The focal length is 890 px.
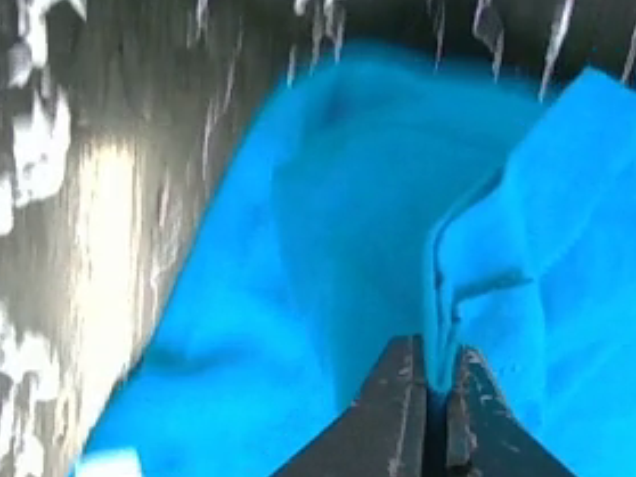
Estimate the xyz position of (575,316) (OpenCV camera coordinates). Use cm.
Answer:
(8.5, 2.5, 28.3)

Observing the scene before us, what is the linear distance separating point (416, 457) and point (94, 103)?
0.704 ft

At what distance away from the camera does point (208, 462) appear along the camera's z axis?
304 millimetres

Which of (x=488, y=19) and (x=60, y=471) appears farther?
(x=60, y=471)

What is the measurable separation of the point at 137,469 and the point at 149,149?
10.7 centimetres

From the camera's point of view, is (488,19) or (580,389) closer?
(488,19)

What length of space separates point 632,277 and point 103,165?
6.77 inches

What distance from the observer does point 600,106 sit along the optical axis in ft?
0.864

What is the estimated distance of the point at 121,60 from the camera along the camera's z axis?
0.282 meters

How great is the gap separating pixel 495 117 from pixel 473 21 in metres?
0.033

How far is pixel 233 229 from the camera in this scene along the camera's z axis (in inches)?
11.30

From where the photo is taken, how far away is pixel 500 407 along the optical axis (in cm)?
10.9

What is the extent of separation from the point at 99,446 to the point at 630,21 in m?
0.226

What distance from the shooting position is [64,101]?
0.934ft

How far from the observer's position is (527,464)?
0.295 ft

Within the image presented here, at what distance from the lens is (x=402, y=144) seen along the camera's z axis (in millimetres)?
271

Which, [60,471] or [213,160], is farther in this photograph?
[60,471]

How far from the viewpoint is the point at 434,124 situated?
0.898ft

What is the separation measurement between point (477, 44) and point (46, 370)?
0.176 m

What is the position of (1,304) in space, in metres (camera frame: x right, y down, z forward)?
(-0.099, 0.021, 0.300)

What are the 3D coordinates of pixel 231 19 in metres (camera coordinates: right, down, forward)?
(-0.026, -0.067, 0.280)
